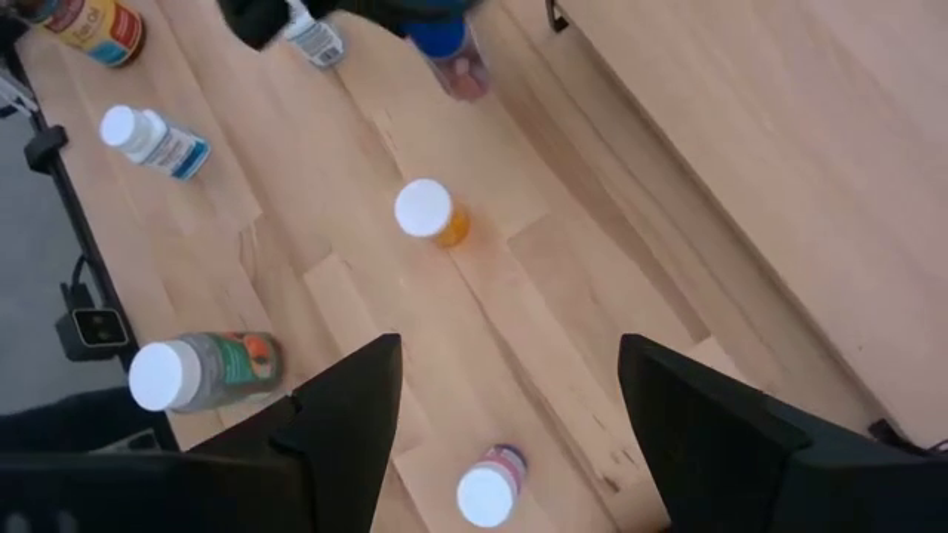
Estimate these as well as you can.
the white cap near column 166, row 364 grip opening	5.4 centimeters
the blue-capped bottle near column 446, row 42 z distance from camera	30.8 centimeters
